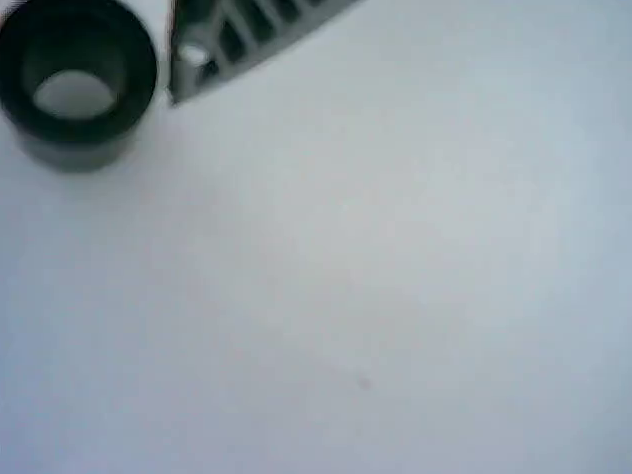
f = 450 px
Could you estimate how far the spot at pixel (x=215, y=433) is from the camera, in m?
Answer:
about 0.18 m
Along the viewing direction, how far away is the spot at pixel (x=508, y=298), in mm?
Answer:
about 179 mm
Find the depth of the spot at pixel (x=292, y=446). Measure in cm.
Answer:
about 18 cm
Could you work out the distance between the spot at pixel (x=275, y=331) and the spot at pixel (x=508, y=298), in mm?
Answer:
about 92 mm
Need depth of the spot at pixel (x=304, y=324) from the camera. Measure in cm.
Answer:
about 18 cm
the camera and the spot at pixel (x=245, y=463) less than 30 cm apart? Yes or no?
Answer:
yes
